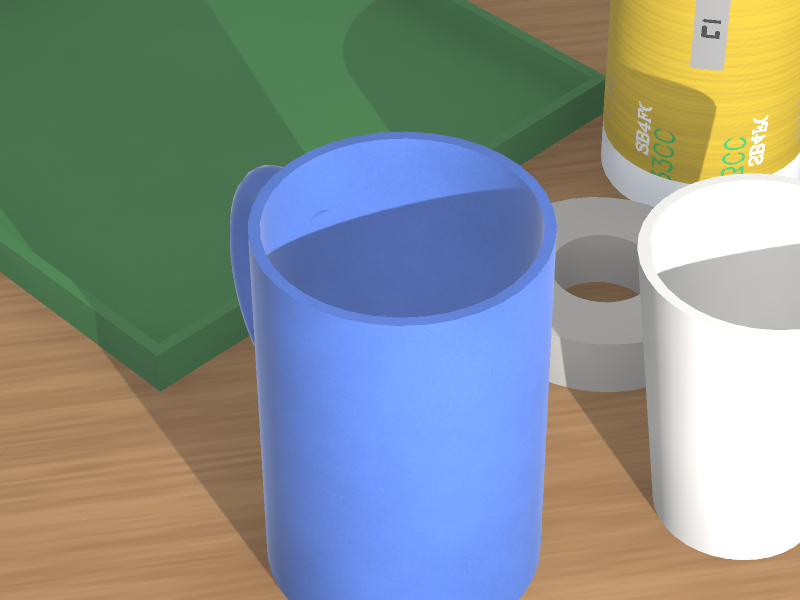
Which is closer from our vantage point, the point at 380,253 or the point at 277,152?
the point at 380,253

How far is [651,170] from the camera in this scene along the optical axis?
0.750 metres

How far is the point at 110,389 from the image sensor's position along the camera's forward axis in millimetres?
697

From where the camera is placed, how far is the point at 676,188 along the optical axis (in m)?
0.750

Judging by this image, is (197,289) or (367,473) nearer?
(367,473)

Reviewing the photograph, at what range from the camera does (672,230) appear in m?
0.622

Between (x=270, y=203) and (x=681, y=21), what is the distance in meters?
0.182

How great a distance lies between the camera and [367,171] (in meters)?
0.607

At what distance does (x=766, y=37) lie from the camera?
711mm

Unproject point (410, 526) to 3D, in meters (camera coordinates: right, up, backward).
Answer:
(0.003, -0.058, -0.590)

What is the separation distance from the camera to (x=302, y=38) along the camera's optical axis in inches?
32.74

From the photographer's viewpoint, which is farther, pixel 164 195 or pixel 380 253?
pixel 164 195

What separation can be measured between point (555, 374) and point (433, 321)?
0.154 metres

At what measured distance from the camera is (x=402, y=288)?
635 millimetres

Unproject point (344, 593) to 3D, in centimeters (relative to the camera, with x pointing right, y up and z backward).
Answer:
(-1.5, -7.7, -61.2)

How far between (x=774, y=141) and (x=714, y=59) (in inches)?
1.67

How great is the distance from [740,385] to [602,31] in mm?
276
